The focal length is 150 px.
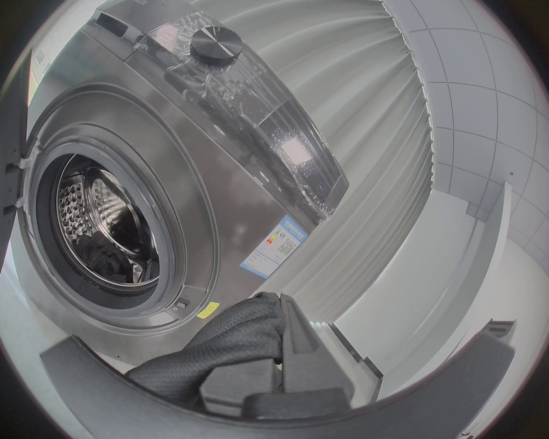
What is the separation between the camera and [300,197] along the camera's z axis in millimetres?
216

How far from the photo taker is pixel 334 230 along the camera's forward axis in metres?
0.935

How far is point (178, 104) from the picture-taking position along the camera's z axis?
0.117 metres

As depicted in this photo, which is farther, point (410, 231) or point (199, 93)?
point (410, 231)

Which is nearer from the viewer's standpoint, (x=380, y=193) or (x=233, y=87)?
(x=233, y=87)

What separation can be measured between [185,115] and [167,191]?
0.302 feet

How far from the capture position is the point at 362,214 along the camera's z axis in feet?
3.283

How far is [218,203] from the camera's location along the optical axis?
18.0 centimetres

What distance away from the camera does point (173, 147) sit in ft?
0.454

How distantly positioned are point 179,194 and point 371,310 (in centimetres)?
250.1

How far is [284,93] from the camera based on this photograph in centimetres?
15.8

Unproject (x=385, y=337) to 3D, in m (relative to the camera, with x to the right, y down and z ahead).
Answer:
(1.496, 1.604, 1.348)

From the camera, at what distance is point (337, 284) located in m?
1.295

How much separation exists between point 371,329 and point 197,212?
8.186 ft

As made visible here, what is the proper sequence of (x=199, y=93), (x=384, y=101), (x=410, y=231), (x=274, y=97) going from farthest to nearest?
(x=410, y=231), (x=384, y=101), (x=274, y=97), (x=199, y=93)

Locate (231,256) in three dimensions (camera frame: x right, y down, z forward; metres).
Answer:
(-0.065, 0.057, 0.216)

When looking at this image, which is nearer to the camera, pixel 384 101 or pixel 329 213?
pixel 329 213

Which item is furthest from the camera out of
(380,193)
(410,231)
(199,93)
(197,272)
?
(410,231)

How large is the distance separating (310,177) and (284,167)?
4.5 cm

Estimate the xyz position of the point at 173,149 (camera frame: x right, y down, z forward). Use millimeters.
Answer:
(-114, -79, 139)

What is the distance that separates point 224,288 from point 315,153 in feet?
0.867

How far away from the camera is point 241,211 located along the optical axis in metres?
0.195

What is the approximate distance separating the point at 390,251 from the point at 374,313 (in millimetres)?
911
